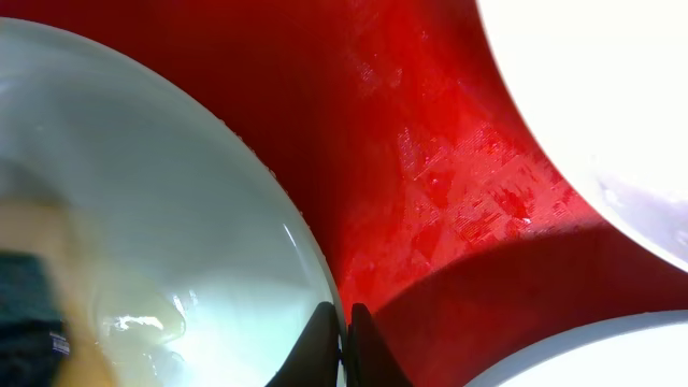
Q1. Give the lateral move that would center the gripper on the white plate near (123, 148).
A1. Left 0.068 metres

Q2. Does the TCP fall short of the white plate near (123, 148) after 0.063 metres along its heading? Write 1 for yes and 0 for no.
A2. 0

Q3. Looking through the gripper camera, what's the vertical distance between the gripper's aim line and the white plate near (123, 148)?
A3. Up 0.039 metres

